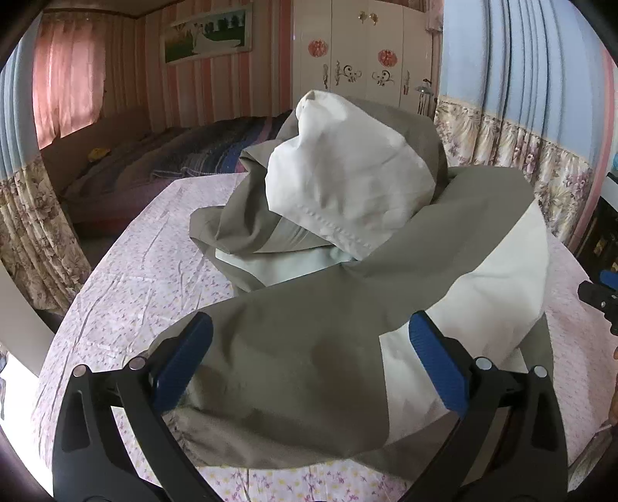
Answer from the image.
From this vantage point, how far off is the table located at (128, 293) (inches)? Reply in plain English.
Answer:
The table located at (128, 293) is at a depth of 9.9 inches.
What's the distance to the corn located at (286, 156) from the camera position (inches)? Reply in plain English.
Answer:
I'd need a view that shows the corn, and this one doesn't.
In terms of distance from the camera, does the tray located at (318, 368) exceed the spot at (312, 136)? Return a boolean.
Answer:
I can't spot any tray.
